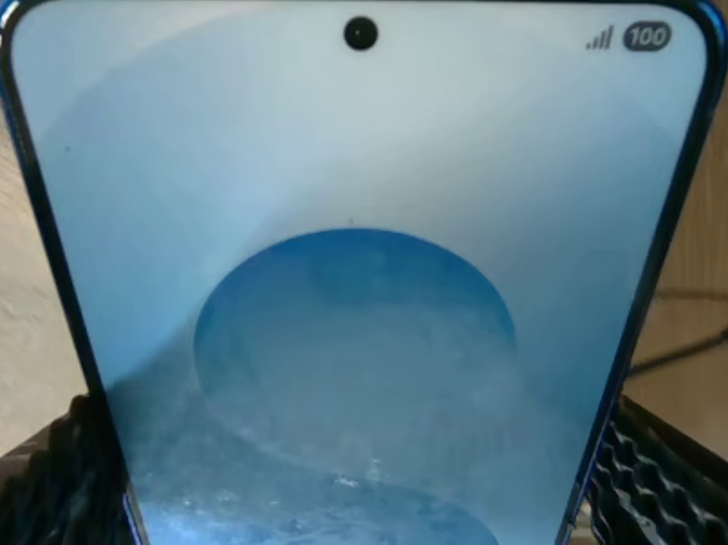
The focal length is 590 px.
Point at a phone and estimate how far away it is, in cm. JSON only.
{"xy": [356, 163], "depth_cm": 6.5}
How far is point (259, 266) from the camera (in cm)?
7.1
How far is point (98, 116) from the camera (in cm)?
6.2
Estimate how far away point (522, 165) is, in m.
0.065
